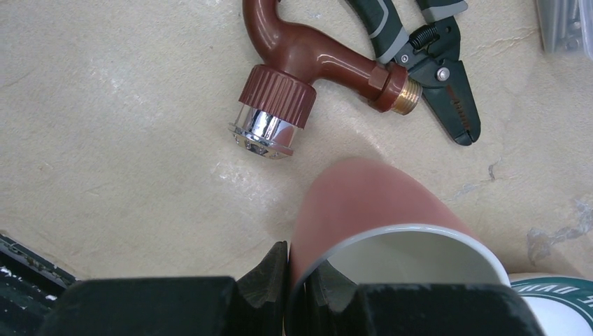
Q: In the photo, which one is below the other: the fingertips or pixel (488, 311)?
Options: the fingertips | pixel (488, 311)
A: pixel (488, 311)
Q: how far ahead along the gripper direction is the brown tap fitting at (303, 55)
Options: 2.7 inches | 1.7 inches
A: 2.7 inches
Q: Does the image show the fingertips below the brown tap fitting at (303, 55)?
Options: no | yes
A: yes
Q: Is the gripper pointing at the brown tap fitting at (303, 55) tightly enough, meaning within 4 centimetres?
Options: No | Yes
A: No
